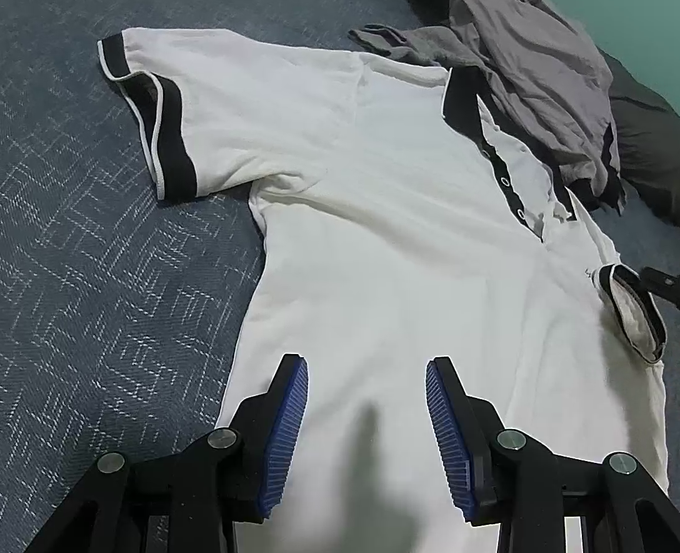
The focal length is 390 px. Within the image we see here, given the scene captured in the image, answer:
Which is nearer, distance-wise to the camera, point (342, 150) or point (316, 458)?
point (316, 458)

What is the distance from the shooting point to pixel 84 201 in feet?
0.449

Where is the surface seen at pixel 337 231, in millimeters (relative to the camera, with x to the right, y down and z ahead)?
(-1, -22, 192)

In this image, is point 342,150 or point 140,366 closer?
point 140,366

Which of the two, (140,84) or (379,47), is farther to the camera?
(379,47)

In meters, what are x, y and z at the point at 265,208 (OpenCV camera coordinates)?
(-0.035, -0.032, 0.179)

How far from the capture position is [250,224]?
177 millimetres

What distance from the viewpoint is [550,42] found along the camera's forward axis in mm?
467

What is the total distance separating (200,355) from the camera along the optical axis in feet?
0.442

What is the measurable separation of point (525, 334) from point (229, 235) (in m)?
0.188

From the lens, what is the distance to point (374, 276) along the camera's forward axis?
190 millimetres

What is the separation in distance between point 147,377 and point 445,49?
0.491 metres

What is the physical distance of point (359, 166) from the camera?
0.225 metres

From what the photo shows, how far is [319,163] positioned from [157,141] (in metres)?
0.089

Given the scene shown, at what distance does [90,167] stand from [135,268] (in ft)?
0.192

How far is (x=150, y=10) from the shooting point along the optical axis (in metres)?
0.232

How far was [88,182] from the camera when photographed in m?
0.142

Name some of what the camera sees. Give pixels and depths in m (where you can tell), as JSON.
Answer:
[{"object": "white polo shirt", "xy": [376, 224], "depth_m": 0.207}, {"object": "crumpled grey garment", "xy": [526, 49], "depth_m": 0.462}, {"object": "blue patterned bedcover", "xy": [19, 224]}]
